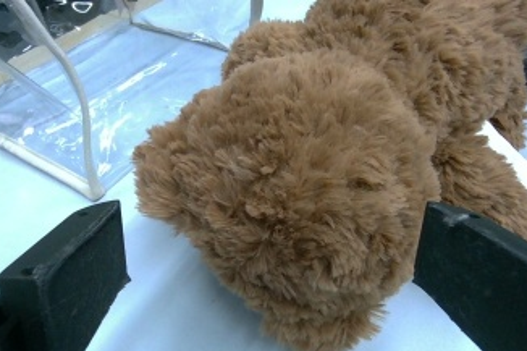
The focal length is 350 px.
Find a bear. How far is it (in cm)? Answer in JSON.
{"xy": [317, 160], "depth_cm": 13.2}
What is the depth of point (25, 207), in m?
0.26
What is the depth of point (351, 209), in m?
0.13
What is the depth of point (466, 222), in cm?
7.4
